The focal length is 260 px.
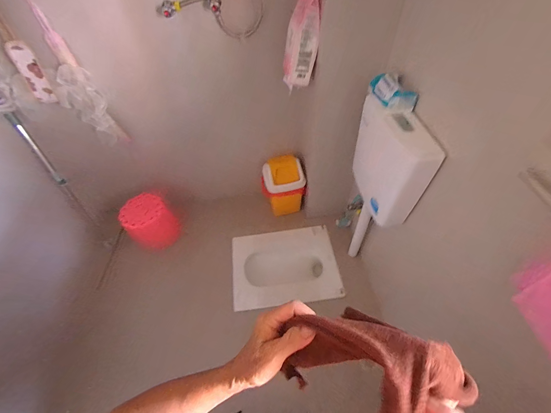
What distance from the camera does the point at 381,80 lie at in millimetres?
846

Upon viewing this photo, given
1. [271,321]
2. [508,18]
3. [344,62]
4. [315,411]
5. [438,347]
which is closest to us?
[438,347]

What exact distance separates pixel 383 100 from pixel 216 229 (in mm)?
1176

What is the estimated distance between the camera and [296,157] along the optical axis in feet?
4.694

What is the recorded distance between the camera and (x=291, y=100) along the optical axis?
141.7 centimetres

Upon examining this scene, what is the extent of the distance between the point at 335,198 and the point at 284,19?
0.959m

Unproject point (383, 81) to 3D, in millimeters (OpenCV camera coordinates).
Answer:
(351, -407, 840)

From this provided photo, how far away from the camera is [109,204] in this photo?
5.214 ft

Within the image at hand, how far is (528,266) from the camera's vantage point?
499 millimetres

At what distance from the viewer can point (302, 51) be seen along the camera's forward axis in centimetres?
92.2

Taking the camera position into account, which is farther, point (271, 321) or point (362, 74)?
point (362, 74)

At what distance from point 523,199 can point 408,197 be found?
1.203 feet

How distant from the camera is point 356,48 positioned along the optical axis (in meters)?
1.217

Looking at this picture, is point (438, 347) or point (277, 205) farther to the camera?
point (277, 205)

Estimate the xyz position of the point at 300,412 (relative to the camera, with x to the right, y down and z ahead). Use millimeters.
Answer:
(106, 868, 1082)

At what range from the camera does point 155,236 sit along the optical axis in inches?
60.95

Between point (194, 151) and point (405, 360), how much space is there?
1.522 m

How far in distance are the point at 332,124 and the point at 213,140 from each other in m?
0.697

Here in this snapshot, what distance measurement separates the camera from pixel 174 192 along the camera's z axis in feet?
5.385

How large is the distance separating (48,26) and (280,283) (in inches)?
63.44

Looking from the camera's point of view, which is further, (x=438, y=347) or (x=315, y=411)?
(x=315, y=411)

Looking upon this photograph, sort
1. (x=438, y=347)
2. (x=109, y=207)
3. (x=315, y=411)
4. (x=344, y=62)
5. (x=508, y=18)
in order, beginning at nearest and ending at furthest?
(x=438, y=347)
(x=508, y=18)
(x=315, y=411)
(x=344, y=62)
(x=109, y=207)

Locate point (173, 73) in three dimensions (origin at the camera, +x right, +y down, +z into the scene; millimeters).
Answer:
(-485, -635, 1227)
